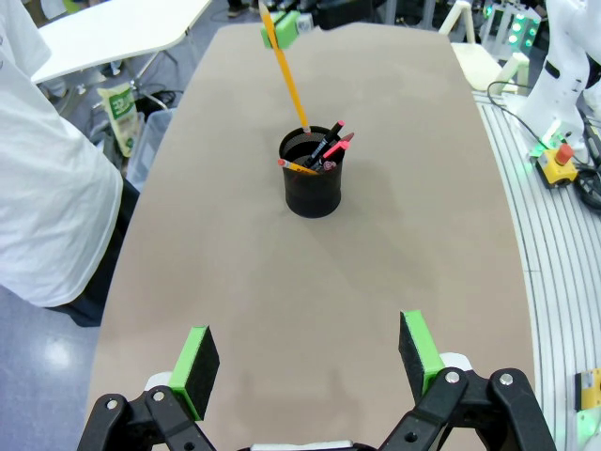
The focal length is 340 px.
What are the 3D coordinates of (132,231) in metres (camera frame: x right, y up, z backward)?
(-0.266, 0.004, -0.488)

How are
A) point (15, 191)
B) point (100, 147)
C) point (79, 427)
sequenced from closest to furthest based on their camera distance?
point (15, 191), point (79, 427), point (100, 147)

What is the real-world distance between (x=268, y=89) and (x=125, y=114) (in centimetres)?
138.8

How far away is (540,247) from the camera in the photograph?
1.924ft

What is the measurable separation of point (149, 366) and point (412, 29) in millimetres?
924

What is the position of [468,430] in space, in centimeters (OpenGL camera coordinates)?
(20.1, -24.0, -33.3)

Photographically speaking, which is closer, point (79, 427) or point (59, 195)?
point (59, 195)

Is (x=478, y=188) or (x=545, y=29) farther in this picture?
(x=545, y=29)

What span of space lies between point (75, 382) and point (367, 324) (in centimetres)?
153.1

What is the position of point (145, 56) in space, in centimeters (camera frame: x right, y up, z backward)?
(-132.8, 148.3, -237.9)

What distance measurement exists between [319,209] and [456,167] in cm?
25.0

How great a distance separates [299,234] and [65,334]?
1.545 meters

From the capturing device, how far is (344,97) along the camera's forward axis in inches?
23.98

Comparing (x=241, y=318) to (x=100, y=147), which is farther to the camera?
(x=100, y=147)

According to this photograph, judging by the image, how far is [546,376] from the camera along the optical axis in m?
0.468

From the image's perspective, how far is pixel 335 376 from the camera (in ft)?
1.250

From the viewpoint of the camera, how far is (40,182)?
431 mm

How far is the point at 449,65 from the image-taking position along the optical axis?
2.176ft

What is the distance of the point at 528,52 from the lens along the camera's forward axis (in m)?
2.222

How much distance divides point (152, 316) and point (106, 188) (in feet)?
1.098

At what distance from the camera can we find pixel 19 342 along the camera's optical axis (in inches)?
51.86

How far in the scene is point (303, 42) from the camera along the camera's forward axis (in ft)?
2.343

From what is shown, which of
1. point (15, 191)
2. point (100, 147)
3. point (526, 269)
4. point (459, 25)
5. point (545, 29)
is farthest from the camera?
point (545, 29)
